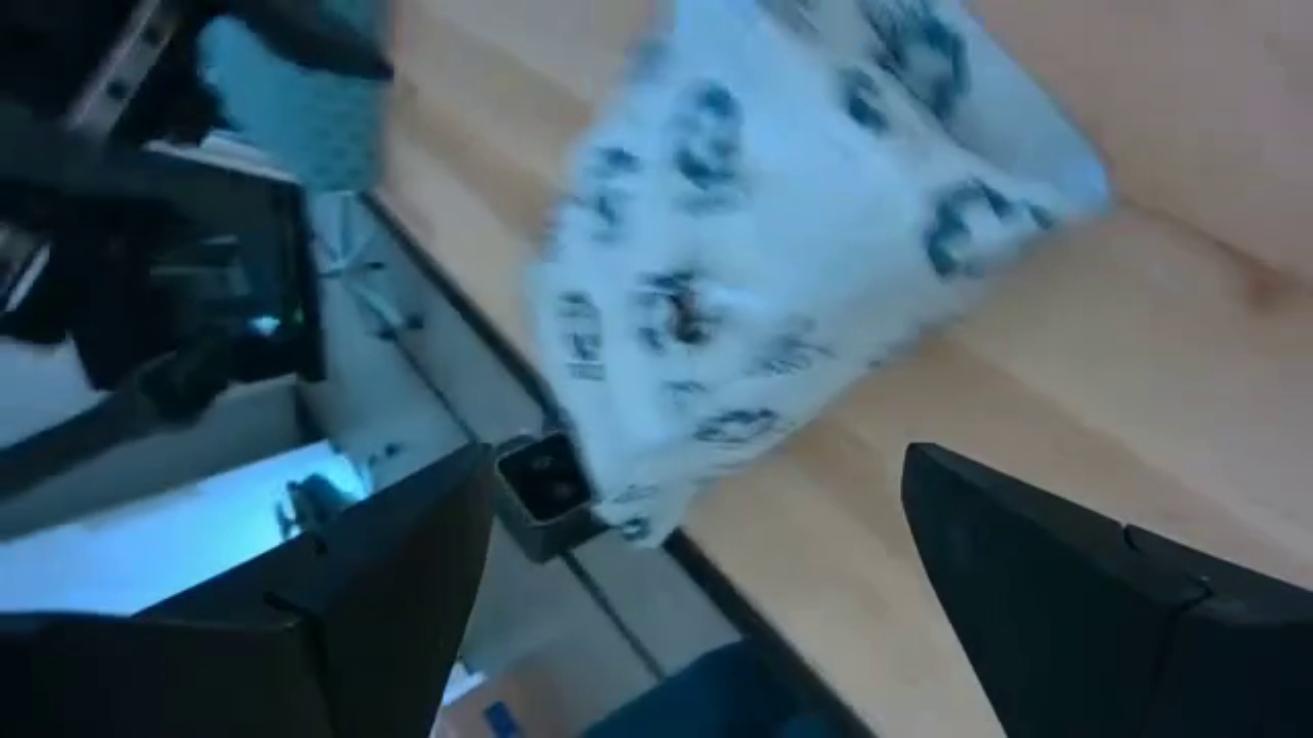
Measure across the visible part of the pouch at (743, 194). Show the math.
Actual size ≈ 10.3 cm
Edge pixels: (637, 52), (873, 367)
Apparent size = √((873 - 637)² + (367 - 52)²) = 394 px
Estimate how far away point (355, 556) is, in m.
0.07
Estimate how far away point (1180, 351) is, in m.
0.13
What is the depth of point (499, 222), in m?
0.33
